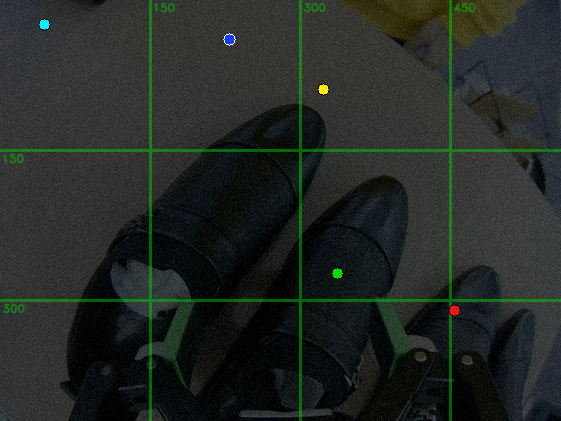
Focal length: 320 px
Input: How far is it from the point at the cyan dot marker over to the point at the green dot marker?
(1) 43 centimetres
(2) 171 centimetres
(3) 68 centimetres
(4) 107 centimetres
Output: (1) 43 centimetres
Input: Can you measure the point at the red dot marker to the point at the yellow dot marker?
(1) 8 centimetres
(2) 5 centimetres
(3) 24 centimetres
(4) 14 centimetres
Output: (3) 24 centimetres
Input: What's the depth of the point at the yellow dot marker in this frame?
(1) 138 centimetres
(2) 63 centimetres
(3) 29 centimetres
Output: (3) 29 centimetres
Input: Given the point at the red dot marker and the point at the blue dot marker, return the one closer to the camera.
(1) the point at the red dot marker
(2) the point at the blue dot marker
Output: (1) the point at the red dot marker
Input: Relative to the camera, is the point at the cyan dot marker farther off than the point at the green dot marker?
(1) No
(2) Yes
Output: (2) Yes
